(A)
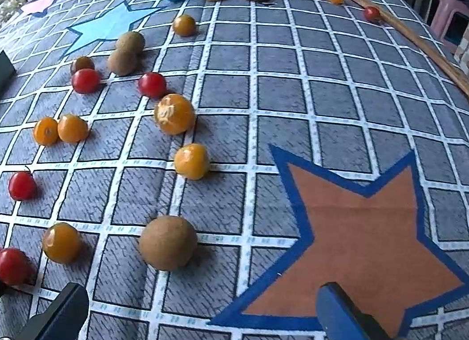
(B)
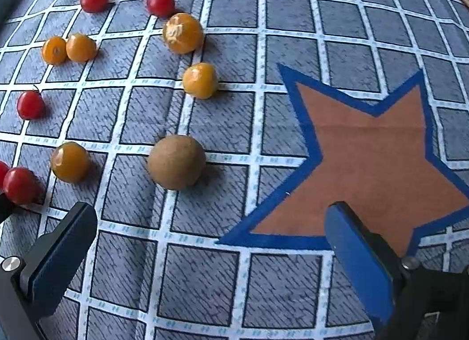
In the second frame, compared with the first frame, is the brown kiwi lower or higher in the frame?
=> higher
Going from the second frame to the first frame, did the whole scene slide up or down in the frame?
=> down
